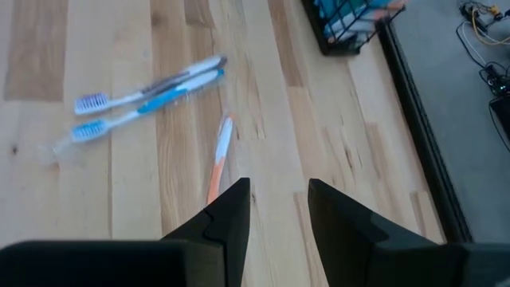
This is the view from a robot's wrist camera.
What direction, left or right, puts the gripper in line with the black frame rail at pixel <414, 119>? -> Pretty sure it's right.
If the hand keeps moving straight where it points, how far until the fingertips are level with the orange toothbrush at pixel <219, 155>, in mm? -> Estimated 181mm.
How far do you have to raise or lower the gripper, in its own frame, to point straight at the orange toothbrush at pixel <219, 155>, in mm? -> Move 63mm down.
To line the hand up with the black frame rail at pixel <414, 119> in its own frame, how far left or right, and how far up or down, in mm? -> Move the gripper 259mm right and 59mm down.
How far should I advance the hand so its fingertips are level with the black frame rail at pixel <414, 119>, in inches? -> 12.9in ahead.
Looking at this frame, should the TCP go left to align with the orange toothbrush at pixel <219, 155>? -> Yes.
